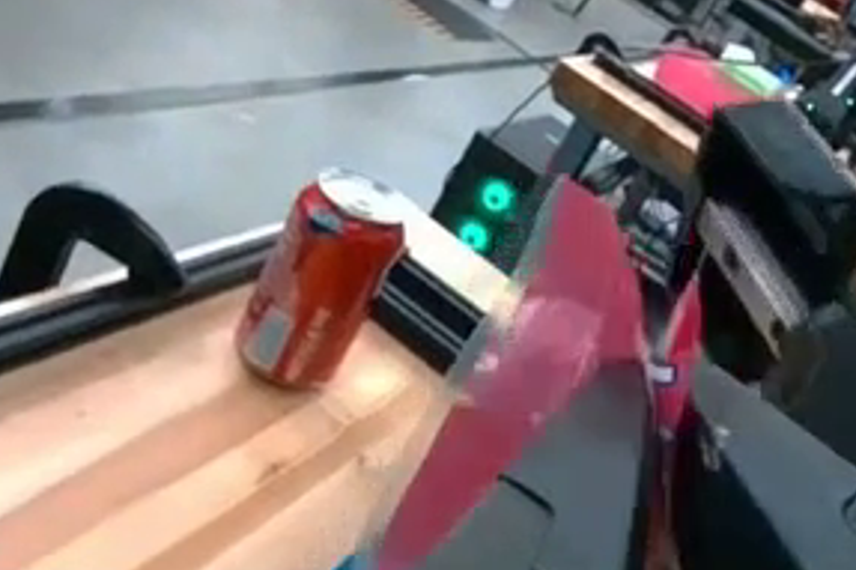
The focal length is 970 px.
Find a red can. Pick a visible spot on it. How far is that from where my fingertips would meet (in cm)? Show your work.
Where the fingertips would meet: at (665, 410), depth ≈ 11.0 cm
Red can: at (341, 243), depth ≈ 53.2 cm
Ahead = object depth − fingertip depth = 53.2 − 11.0 = 42.2 cm
Right of the fingertips ≈ -13.9 cm
Down from the fingertips ≈ -1.8 cm
Distance = √(ahead² + right² + down²) = √(42.2² + (-13.9)² + (-1.8)²) = 44.5 cm
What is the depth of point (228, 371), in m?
0.559
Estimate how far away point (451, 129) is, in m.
3.673
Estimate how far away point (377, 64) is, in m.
3.791
